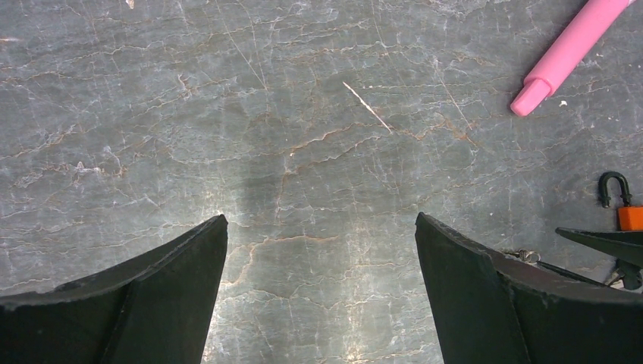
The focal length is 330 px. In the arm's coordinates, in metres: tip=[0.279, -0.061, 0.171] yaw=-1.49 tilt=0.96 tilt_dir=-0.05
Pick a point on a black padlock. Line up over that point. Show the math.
Black padlock: pixel (625, 187)
Where the gripper would land: (293, 213)
Error right in the picture ≈ 0.380 m
Error up in the picture ≈ 0.025 m
Picture right, in the arm's axes = (cos(yaw), sin(yaw)) = (cos(-1.49), sin(-1.49)) = (0.081, -0.997)
Picture up, in the arm's axes = (-sin(yaw), cos(yaw)) = (0.997, 0.081)
Move = error right × picture right + error up × picture up = 0.380 × (0.081, -0.997) + 0.025 × (0.997, 0.081) = (0.056, -0.377) m
Goal = tip + move = (0.279, -0.061) + (0.056, -0.377) = (0.335, -0.438) m
Distance to move = √(0.056² + (-0.377)²) = 0.381 m
Lined up before moving (within 0.02 m)? 0.381 ≥ 0.02, so no
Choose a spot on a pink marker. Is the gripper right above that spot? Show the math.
Pink marker: pixel (568, 49)
Where the gripper would land: (293, 213)
Error right in the picture ≈ 0.278 m
Error up in the picture ≈ 0.166 m
Picture right, in the arm's axes = (cos(yaw), sin(yaw)) = (cos(-1.49), sin(-1.49)) = (0.081, -0.997)
Picture up, in the arm's axes = (-sin(yaw), cos(yaw)) = (0.997, 0.081)
Move = error right × picture right + error up × picture up = 0.278 × (0.081, -0.997) + 0.166 × (0.997, 0.081) = (0.188, -0.264) m
Goal = tip + move = (0.279, -0.061) + (0.188, -0.264) = (0.467, -0.325) m
Distance to move = √(0.188² + (-0.264)²) = 0.324 m
Lined up (within 0.02 m)? 0.324 ≥ 0.02, so no
